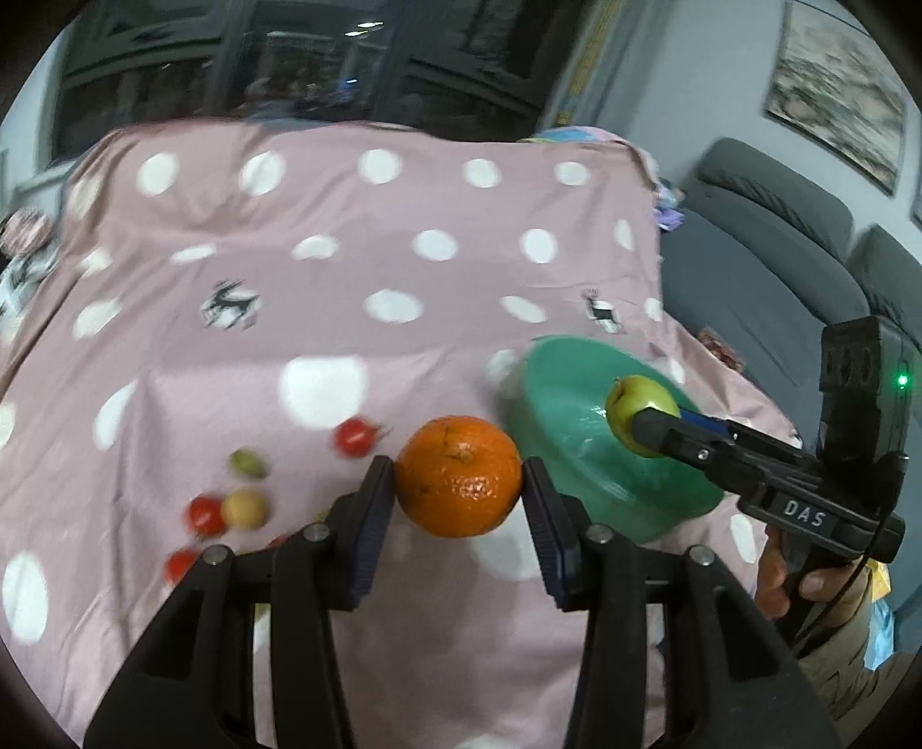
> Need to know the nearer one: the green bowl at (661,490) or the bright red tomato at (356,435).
the bright red tomato
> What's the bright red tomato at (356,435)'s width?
about 30 mm
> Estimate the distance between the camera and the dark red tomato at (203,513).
about 155 mm
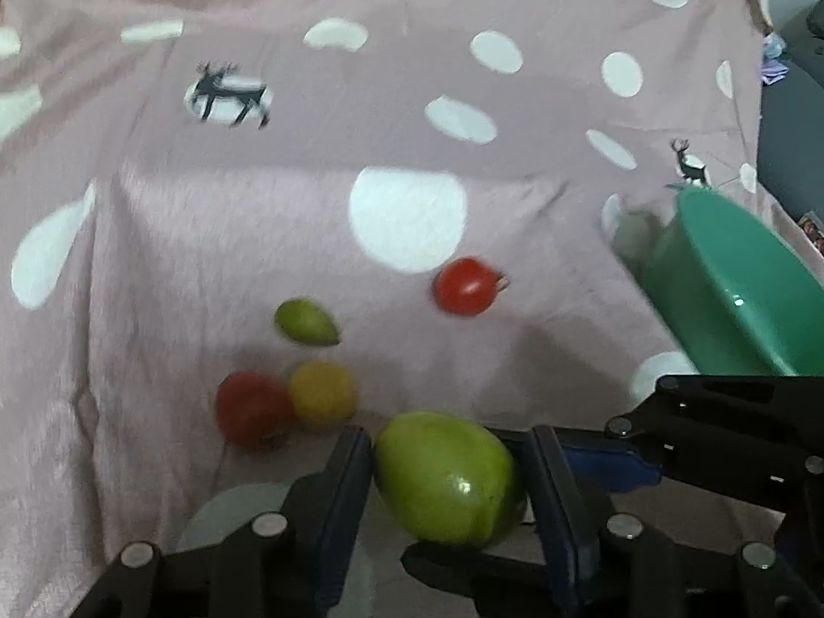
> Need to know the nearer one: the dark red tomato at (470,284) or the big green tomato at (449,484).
the big green tomato
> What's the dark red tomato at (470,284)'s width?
about 30 mm
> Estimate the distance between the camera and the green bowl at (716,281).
about 210 mm
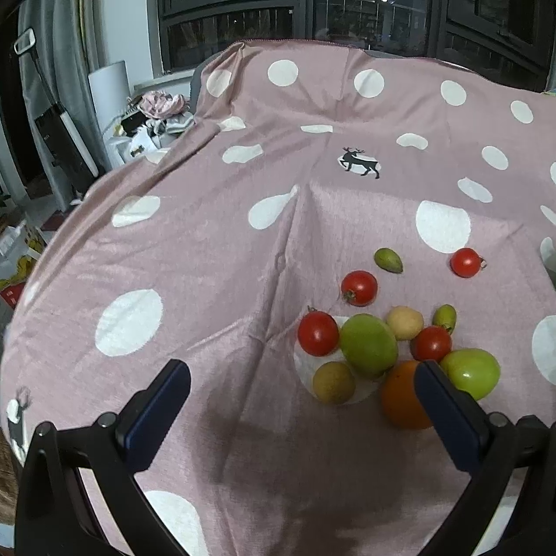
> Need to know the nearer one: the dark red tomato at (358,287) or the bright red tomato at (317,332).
the bright red tomato
